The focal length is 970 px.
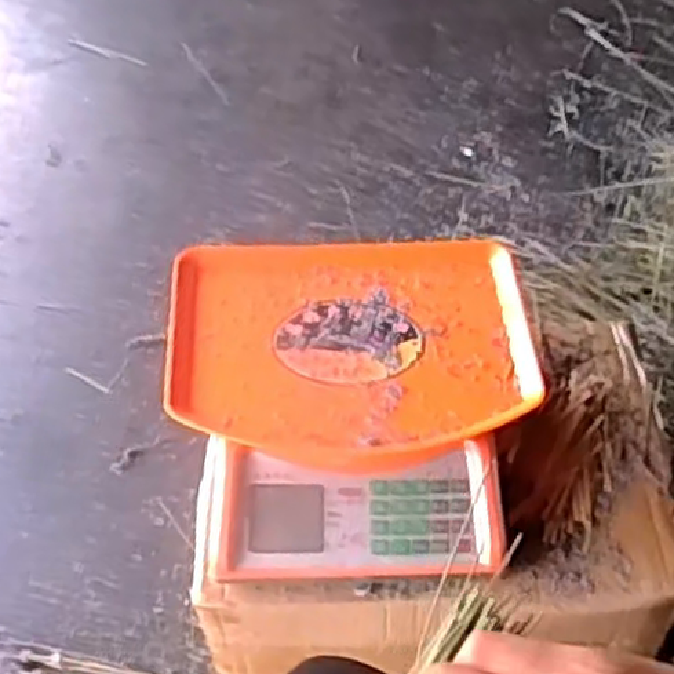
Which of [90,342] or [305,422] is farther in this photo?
[90,342]

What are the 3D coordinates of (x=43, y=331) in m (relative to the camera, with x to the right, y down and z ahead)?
(-0.354, -0.006, 1.178)

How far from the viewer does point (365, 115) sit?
57.92 inches

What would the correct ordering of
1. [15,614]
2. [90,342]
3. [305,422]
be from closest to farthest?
[305,422] → [15,614] → [90,342]

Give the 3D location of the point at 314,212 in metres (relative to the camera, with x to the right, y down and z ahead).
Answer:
(-0.029, -0.165, 1.313)

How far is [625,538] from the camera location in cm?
79.1

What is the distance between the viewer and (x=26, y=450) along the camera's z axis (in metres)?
1.073

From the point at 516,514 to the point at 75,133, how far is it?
943 mm

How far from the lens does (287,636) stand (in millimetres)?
783

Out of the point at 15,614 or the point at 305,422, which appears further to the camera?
the point at 15,614

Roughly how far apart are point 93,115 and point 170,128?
0.125 meters

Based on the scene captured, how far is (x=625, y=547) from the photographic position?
0.784 m

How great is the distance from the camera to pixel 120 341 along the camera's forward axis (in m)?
1.160

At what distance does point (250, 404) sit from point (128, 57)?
1.013m

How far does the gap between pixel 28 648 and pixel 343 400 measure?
1.301 ft

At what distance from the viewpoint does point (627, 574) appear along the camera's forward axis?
0.771 metres

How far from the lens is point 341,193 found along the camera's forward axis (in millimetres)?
1345

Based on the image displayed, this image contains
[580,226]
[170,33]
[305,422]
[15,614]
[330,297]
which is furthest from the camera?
[170,33]

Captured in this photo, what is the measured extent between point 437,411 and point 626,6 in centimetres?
116.9

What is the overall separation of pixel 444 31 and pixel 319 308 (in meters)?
0.952

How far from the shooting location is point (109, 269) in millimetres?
1230

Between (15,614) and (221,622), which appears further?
(15,614)

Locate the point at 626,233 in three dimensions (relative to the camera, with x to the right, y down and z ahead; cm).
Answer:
(37.4, -13.3, 125.8)
